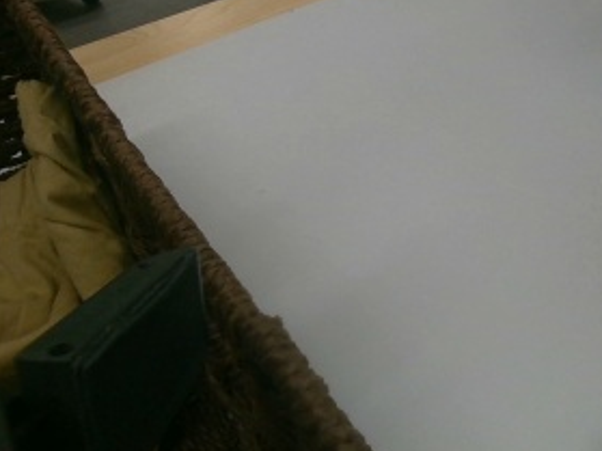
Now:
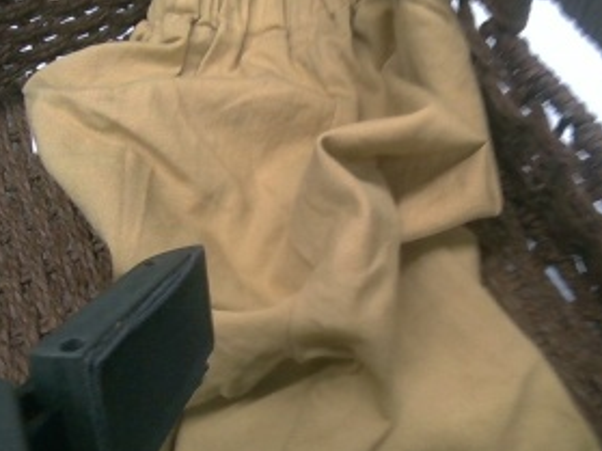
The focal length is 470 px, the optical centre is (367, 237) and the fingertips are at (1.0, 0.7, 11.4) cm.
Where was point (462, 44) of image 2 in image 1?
[111, 250]
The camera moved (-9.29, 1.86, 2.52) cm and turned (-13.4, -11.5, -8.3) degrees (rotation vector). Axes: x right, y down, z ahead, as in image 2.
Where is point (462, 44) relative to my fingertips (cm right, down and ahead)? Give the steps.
In image 1: (111, 250)
Lens distortion: small
With the camera's turn undone = (111, 250) rotated by (13.4, 11.5, 8.3) degrees = (226, 113)
Parallax in x = 226 - 462 = -236 px
Pixels from centre = 226 - 367 = -141 px
Depth = (focal length · move right - pixels from centre · move ahead) / parallax = (470 · (-9.29) - (-141) · 2.52) / (-236) = (-4366.3 - (-355.32)) / (-236) = -4010.98 / (-236) = 17.0 cm
Right of the camera = (x - centre x) · depth / focal length = (462 - 367) · 17.0 / 470 = 3.4 cm
Down from the camera = (y - centre y) · depth / focal length = (44 - 237) · 17.0 / 470 = -7.0 cm
From the fingertips = (right, down, depth) - fingertips = (3.4, -7.0, 17.0) - (1.0, 0.7, 11.4) = (2.4, -7.7, 5.6) cm
Between the fingers? no
